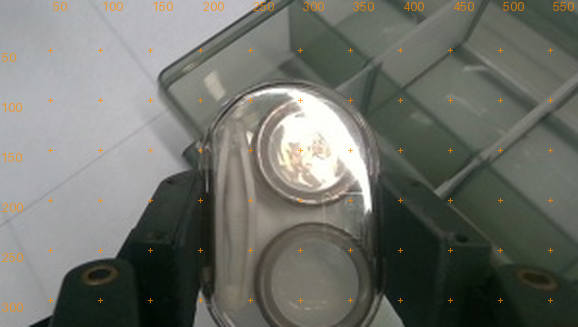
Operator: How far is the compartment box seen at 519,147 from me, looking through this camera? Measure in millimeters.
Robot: 183
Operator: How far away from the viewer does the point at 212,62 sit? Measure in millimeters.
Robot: 167
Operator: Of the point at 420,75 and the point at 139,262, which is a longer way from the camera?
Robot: point at 420,75
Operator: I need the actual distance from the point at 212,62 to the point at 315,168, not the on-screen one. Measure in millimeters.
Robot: 98
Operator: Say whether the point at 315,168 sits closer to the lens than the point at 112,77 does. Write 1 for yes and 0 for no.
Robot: 1
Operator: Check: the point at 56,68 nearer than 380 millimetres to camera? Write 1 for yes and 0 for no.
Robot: 1
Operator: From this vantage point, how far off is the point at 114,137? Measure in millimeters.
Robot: 192
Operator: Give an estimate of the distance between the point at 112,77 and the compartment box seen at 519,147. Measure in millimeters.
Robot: 189
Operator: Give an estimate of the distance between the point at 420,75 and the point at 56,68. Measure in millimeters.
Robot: 181
